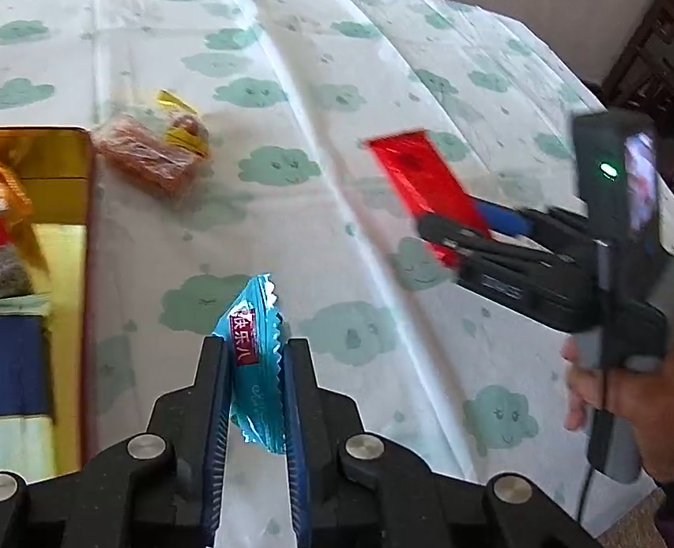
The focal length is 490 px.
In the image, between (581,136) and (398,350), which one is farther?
(398,350)

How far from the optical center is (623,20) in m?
1.776

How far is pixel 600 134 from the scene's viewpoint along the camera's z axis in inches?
7.65

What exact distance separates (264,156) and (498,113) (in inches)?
12.33

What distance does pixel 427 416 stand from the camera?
288 millimetres

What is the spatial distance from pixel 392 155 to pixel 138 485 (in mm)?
303

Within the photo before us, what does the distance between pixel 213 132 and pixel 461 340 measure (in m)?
0.247

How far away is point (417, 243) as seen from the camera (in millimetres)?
368

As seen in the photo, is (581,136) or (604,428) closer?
(581,136)

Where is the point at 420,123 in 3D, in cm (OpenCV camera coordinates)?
(8.6, -14.6, 46.2)

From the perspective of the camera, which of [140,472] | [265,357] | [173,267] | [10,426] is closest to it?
[140,472]

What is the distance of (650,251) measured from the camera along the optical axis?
0.217m

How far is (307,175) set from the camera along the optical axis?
1.220 ft

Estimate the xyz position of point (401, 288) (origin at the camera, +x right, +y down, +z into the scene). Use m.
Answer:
(0.045, 0.010, 0.337)

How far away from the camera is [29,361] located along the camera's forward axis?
0.692 feet

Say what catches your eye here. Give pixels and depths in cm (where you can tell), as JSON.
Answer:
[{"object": "tablecloth", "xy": [182, 25], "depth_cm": 44.6}, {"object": "clear-wrapped orange snack", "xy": [150, 156]}, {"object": "yellow packet", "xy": [182, 124], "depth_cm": 33.1}, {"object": "small blue snack packet", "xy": [257, 365], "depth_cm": 11.2}]

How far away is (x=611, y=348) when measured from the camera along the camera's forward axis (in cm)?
21.8

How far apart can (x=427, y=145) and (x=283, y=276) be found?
5.85 inches
